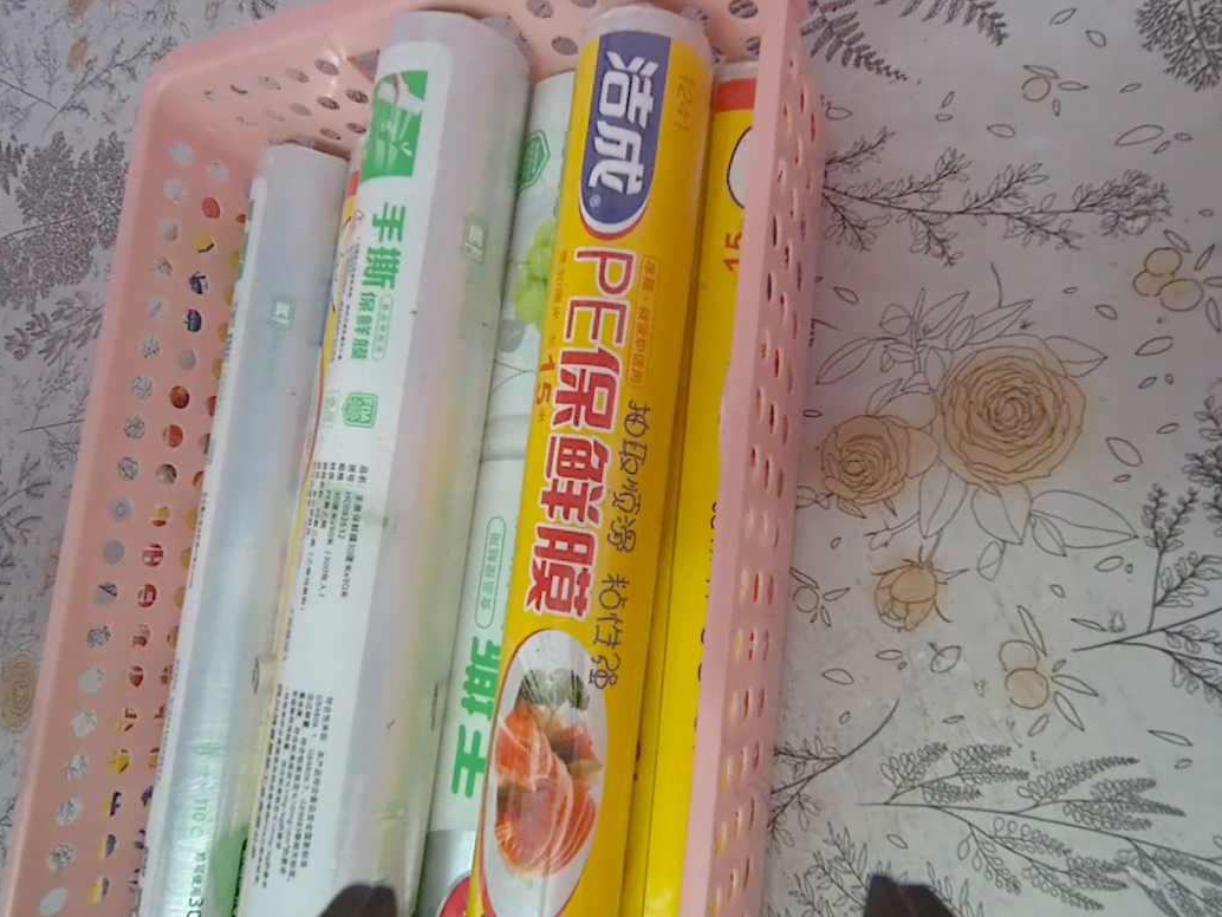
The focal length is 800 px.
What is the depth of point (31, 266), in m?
0.494
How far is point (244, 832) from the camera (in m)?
0.300
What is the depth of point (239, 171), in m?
0.338
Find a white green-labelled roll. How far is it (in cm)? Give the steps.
Location: (411, 349)
Opposite edges: (300, 501), (468, 527)
Size in the image = sqrt((468 - 300)^2 + (527 - 501)^2) = 170 px
Actual size ≈ 5.2 cm
Depth = focal length * actual size / size in the image = 800 * 5.2 / 170 = 24.5 cm
